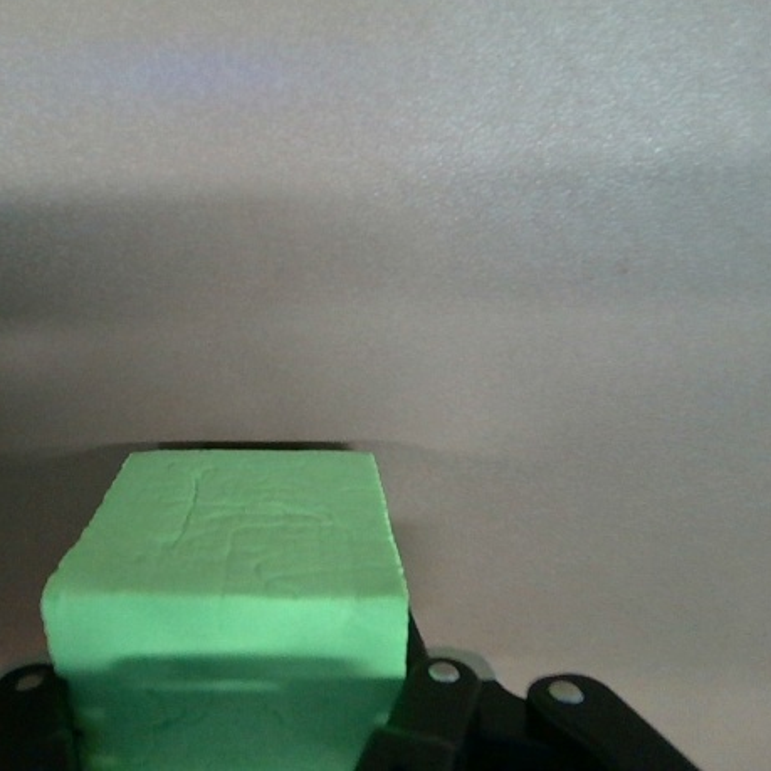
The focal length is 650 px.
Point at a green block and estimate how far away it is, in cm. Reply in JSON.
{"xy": [224, 610], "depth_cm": 10.2}
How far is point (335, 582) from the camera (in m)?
0.105
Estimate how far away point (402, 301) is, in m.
0.155
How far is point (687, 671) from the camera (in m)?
0.185
